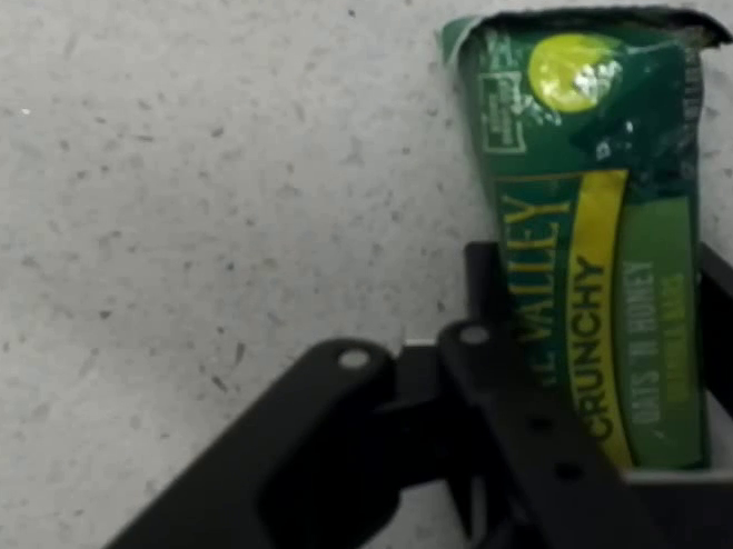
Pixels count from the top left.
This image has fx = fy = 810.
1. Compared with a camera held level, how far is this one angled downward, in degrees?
70°.
